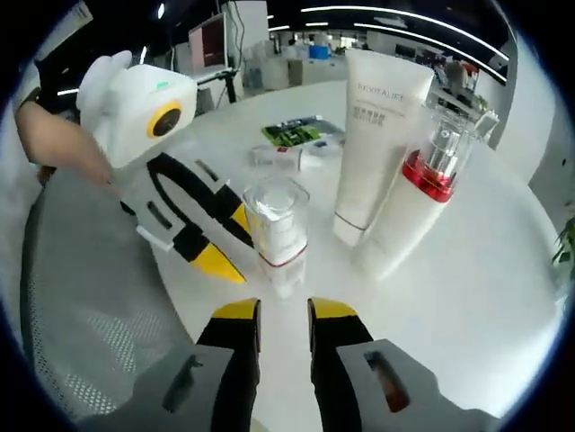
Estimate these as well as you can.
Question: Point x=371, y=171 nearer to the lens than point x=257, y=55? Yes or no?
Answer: Yes

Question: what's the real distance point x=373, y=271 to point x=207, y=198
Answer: About 17 centimeters apart.

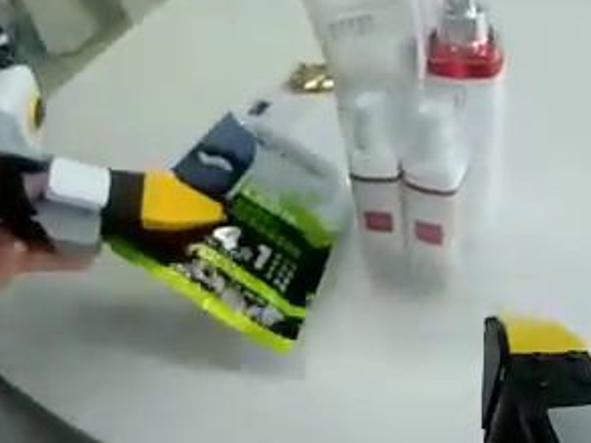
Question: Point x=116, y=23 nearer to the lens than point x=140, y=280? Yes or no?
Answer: No

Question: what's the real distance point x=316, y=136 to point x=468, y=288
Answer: About 20 centimeters apart.

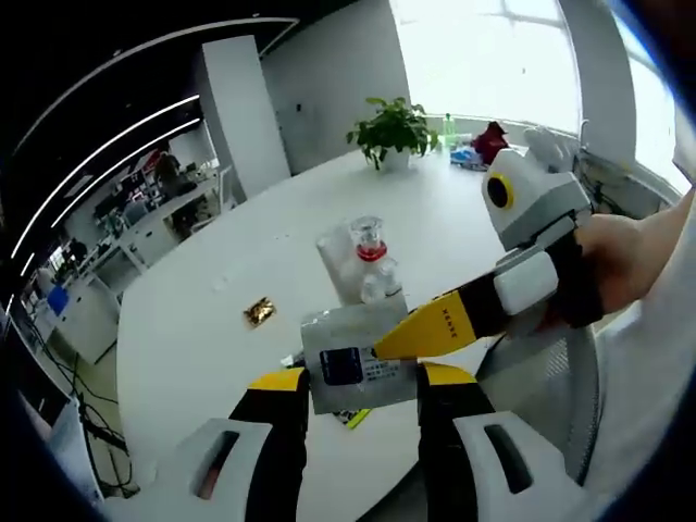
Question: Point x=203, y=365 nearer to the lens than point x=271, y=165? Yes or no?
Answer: Yes

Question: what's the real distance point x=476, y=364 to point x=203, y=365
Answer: About 48 centimeters apart.

